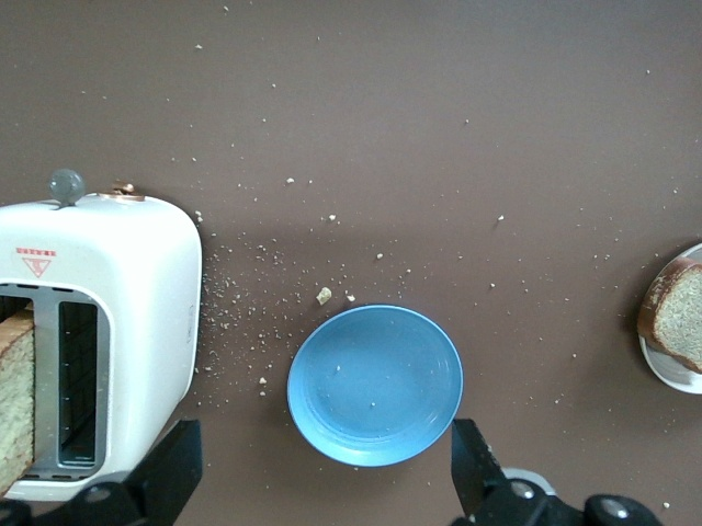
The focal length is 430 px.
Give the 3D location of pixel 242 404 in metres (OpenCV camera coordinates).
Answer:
(-0.129, 0.158, 0.488)

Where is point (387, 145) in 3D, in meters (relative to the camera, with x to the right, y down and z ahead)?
(0.034, -0.128, 0.443)

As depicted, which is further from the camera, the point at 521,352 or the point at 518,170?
the point at 521,352

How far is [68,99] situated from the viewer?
40.2cm

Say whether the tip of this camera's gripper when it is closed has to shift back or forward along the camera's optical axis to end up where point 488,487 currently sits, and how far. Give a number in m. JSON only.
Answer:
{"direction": "back", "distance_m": 0.053}

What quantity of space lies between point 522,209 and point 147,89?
40.8cm

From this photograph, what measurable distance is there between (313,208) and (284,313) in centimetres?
12.0

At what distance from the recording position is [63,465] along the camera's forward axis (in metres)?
0.32

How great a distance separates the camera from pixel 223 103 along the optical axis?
41.8 cm

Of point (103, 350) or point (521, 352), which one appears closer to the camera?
point (103, 350)

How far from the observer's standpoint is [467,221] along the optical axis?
18.46 inches

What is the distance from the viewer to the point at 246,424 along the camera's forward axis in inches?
19.43

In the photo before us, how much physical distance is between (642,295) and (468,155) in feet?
0.92

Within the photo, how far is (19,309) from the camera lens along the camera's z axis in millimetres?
310

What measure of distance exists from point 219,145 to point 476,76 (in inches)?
10.72

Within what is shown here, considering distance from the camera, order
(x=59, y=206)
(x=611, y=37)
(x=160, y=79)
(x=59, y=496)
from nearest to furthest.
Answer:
1. (x=59, y=206)
2. (x=59, y=496)
3. (x=160, y=79)
4. (x=611, y=37)

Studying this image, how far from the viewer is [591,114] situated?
1.501 ft

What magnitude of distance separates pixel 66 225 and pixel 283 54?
0.842 feet

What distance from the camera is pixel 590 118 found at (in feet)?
1.50

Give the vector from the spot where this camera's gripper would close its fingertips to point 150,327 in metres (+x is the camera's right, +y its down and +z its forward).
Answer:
(-0.141, -0.018, 0.150)

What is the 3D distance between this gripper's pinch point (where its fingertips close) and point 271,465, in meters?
0.40

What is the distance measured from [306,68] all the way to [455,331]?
32.8cm

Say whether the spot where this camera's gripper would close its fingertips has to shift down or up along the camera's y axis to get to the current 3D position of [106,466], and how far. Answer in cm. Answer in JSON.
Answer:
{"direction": "down", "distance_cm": 8.5}

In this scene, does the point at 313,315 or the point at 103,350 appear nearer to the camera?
the point at 103,350

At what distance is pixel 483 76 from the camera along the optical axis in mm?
438

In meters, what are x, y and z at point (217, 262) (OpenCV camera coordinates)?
(-0.145, -0.006, 0.450)

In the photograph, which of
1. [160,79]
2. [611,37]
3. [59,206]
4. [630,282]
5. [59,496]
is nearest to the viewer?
[59,206]
